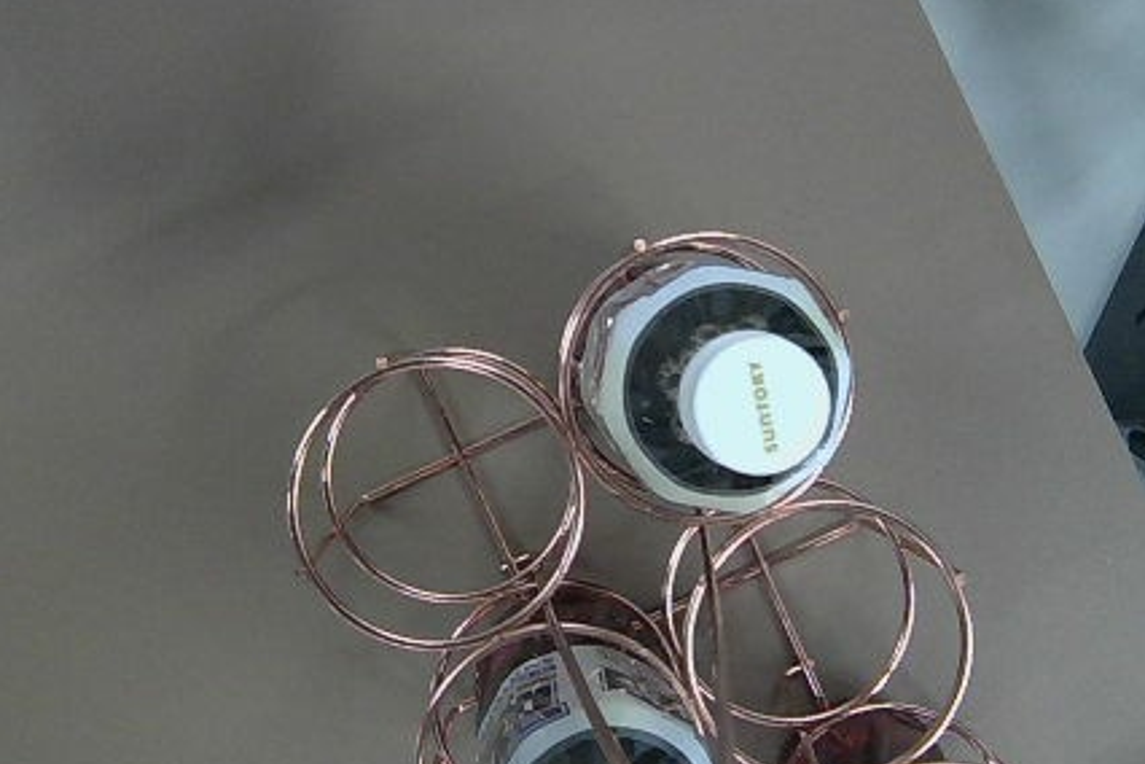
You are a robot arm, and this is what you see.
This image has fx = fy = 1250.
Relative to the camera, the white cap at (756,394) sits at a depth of 30.8 cm.
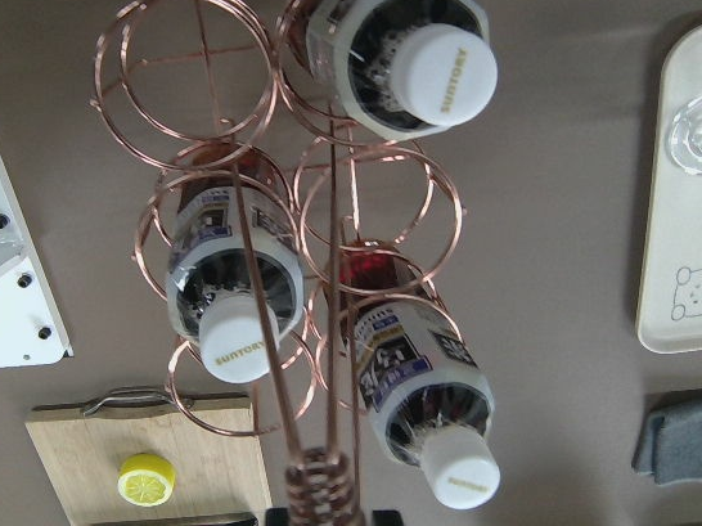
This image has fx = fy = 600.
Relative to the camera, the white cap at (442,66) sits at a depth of 21.0 cm.
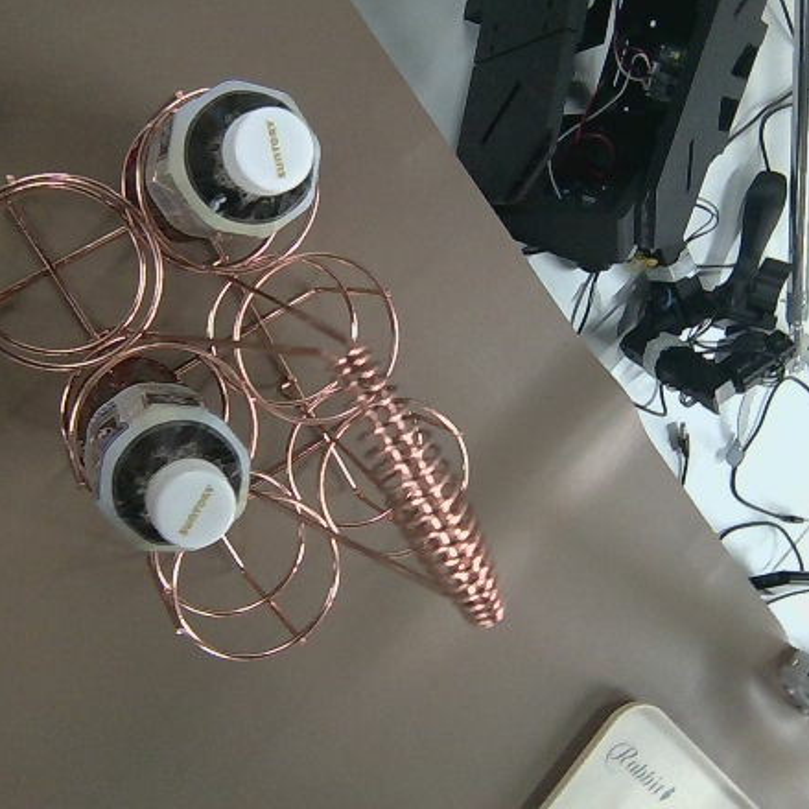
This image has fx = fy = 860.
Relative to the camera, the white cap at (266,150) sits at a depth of 35.7 cm.
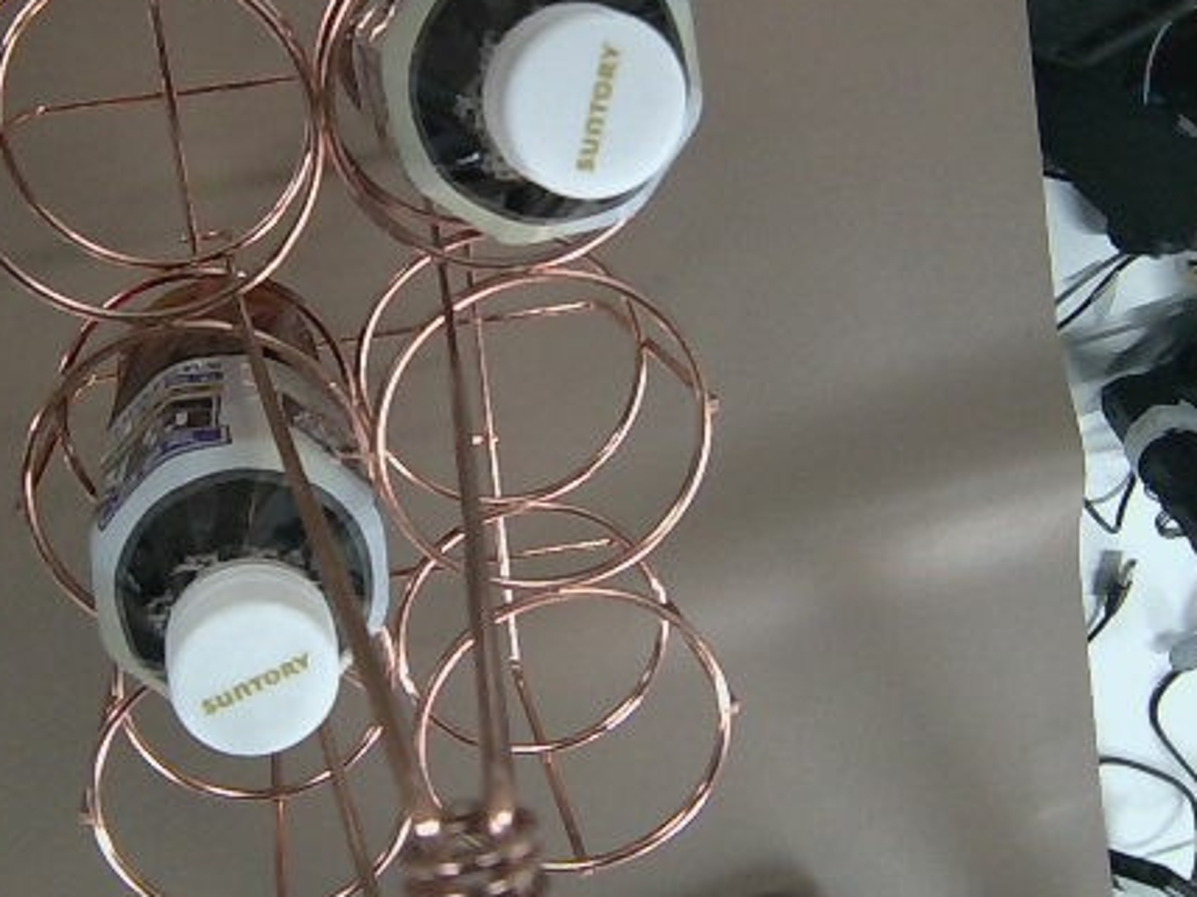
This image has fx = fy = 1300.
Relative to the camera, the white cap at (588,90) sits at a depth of 23.3 cm.
